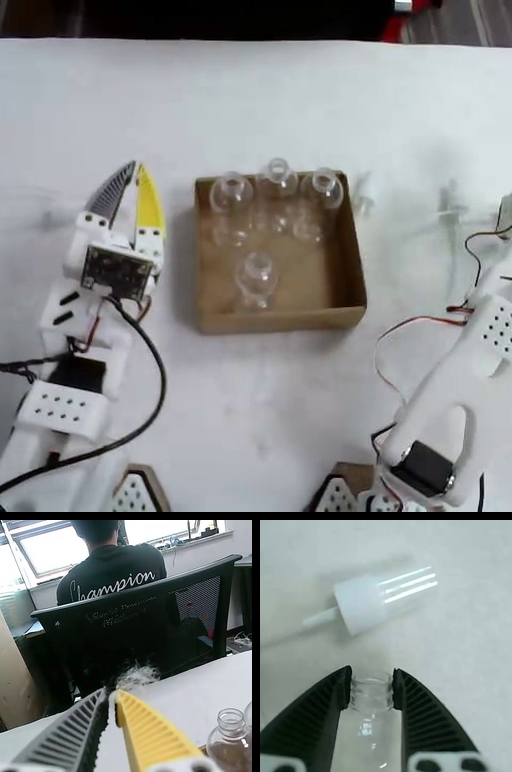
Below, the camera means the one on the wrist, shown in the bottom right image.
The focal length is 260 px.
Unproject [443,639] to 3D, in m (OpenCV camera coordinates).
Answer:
(0.030, -0.004, 0.140)

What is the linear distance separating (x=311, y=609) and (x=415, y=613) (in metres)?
0.053

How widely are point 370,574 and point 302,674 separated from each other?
0.064 metres

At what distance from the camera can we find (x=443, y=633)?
0.457 feet

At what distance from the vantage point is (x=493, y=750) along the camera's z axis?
0.160 metres

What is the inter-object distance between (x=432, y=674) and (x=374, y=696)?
0.034 metres

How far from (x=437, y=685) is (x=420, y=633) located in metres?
0.031

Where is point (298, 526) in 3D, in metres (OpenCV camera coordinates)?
(-0.042, -0.057, 0.125)

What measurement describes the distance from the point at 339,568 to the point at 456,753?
0.097 m

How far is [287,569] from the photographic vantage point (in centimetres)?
12.8

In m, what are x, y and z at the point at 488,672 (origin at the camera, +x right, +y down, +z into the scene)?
(0.056, 0.014, 0.148)

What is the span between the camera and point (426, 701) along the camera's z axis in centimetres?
10.9

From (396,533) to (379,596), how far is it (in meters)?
0.031

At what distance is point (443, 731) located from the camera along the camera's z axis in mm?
94

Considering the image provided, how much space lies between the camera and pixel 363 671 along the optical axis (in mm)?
143

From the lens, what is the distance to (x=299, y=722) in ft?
0.311

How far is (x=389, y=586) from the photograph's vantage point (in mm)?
131

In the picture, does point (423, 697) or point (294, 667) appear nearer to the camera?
point (423, 697)

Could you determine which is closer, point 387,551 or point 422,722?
point 422,722

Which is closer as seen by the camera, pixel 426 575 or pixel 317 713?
pixel 317 713

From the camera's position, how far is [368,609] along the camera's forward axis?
0.126m
